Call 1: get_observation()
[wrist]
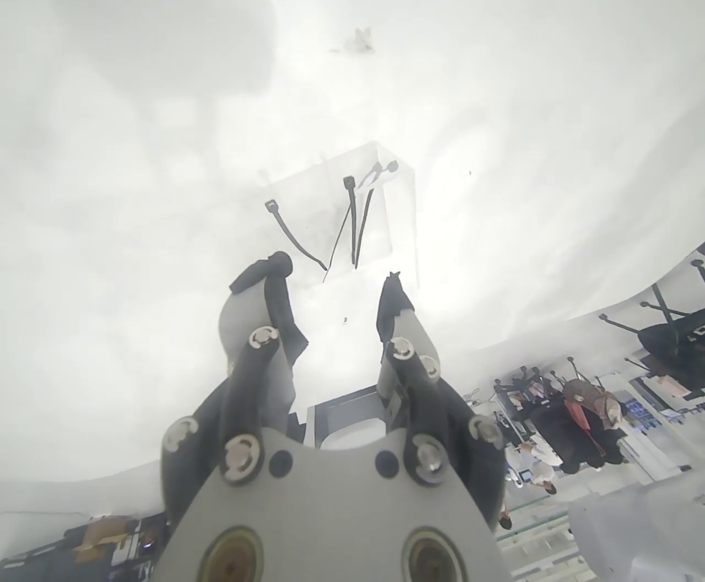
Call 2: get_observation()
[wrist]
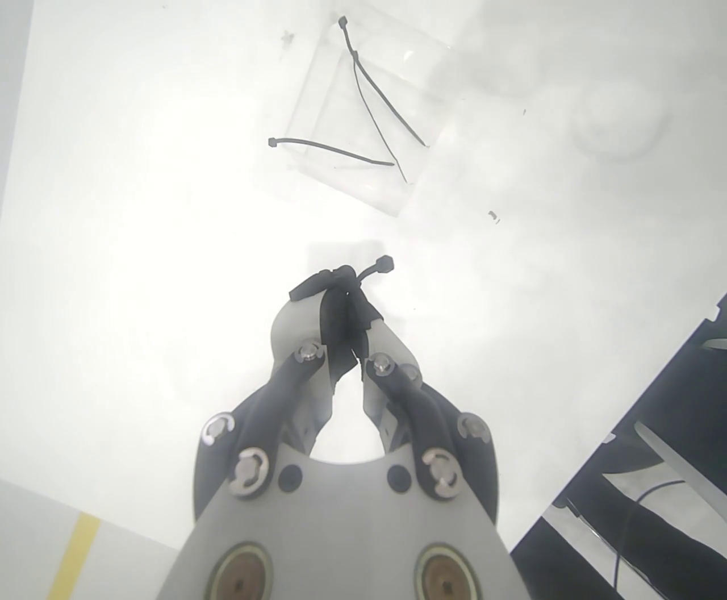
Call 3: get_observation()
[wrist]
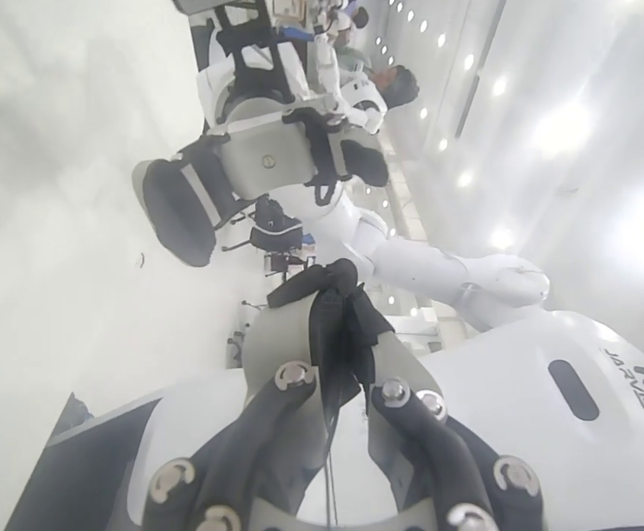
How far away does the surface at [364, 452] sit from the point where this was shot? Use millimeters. 327
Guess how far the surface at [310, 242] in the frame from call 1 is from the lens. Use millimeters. 183
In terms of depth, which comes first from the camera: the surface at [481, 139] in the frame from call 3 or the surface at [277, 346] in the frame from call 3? surface at [277, 346] in the frame from call 3
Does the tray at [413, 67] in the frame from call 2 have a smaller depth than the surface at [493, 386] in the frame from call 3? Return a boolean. True
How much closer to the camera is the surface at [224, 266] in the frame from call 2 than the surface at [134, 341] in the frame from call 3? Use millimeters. 1596
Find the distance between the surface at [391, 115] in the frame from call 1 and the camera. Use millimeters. 137
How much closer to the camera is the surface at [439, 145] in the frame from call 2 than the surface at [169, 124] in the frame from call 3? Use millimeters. 314
